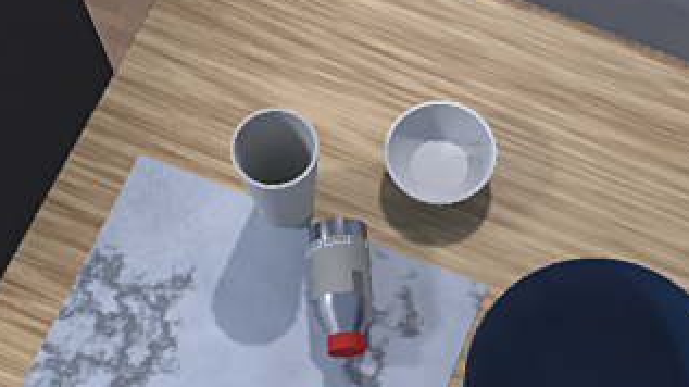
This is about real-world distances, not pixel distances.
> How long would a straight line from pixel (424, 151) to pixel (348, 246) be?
5.1 in
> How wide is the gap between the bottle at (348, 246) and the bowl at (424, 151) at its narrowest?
1.6 in
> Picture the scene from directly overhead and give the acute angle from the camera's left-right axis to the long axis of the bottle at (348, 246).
86 deg
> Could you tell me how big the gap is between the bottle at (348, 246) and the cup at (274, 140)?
0.6 in
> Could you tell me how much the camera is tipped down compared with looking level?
68 deg
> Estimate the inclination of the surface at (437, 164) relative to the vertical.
90 deg
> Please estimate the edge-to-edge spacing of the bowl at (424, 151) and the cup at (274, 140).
2.4 in
